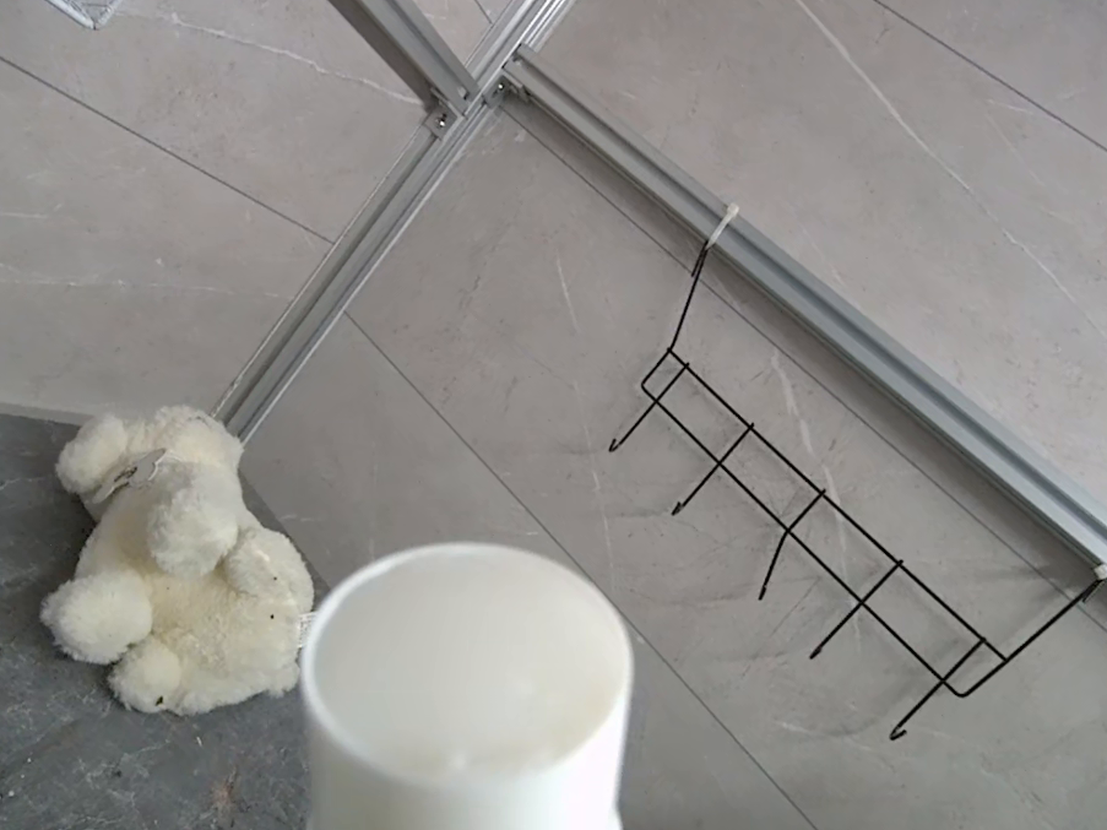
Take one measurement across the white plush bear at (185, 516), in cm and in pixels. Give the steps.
Real size ~ 20.6 cm
Edges: (166, 710), (196, 410)
Apparent size = sqrt((196 - 166)**2 + (710 - 410)**2) = 301 px
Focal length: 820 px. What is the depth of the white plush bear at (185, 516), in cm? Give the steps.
Distance = focal length * real size / apparent size = 820 * 20.6 / 301 = 56.1 cm
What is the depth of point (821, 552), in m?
0.673
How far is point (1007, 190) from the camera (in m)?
0.640
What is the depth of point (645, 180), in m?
0.730
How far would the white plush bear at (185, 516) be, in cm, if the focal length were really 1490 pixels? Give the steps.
Distance = focal length * real size / apparent size = 1490 * 20.6 / 301 = 102.0 cm
